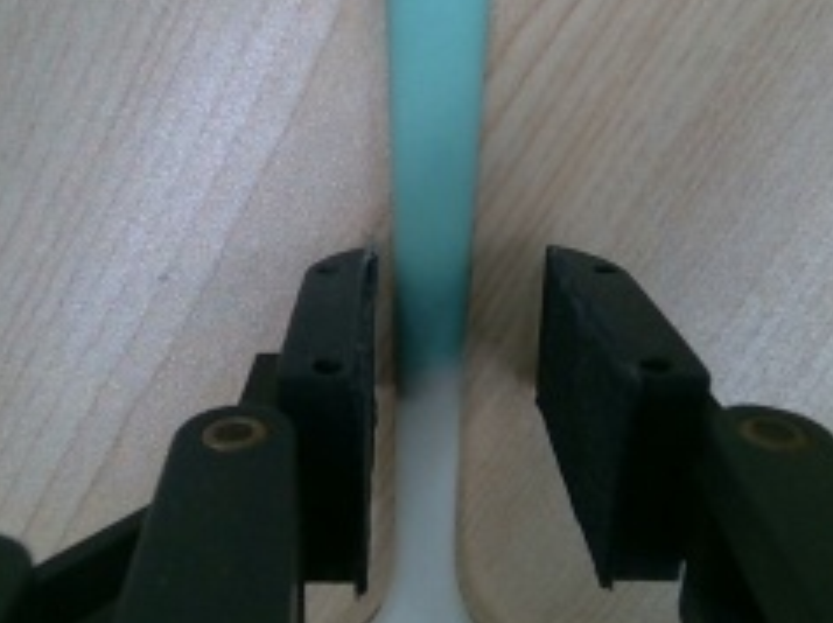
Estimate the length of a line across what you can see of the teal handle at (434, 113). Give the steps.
Physical size ~ 1.2 cm
Edges: (393, 113), (481, 113)
Size in pixels = 481 - 393 = 88 px
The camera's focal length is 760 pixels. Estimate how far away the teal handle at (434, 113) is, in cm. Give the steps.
Depth = focal length * physical size / size in pixels = 760 * 1.2 / 88 = 10.4 cm
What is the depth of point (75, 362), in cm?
11.5
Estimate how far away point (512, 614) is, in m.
0.12
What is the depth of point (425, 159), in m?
0.10
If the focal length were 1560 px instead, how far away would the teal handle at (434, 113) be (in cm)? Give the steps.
Depth = focal length * physical size / size in pixels = 1560 * 1.2 / 88 = 21.3 cm
